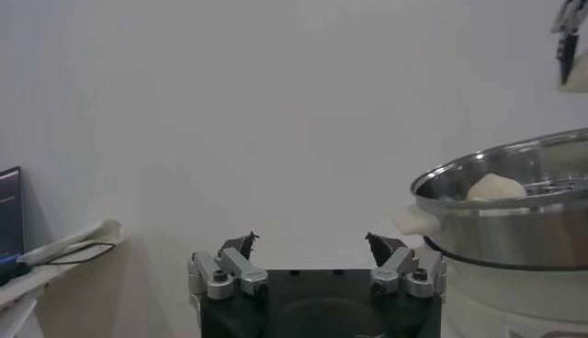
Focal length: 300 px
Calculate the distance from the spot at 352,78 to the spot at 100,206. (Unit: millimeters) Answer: Roughly 646 mm
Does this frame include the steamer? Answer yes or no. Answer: Yes
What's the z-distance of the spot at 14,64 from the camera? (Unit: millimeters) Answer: Roughly 689 mm
